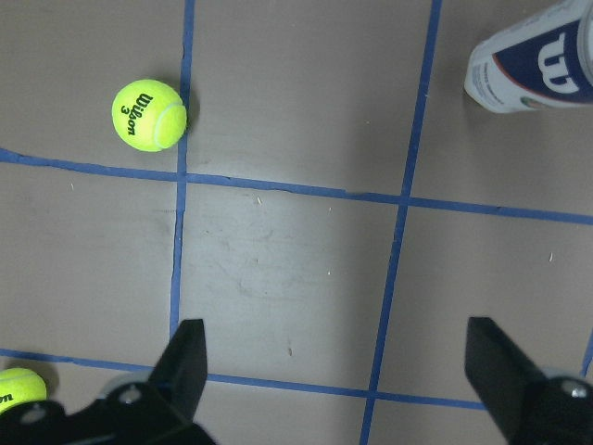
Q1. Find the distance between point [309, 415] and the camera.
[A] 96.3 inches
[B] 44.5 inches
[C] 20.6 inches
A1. C

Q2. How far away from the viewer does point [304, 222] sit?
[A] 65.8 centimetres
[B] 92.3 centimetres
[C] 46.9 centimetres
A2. C

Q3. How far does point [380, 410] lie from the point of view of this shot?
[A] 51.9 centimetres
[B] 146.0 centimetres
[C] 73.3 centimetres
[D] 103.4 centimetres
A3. A

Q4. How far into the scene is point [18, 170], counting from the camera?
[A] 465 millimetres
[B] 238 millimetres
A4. A

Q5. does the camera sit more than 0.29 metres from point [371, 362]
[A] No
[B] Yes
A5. B

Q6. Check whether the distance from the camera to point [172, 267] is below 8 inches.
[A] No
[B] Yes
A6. A

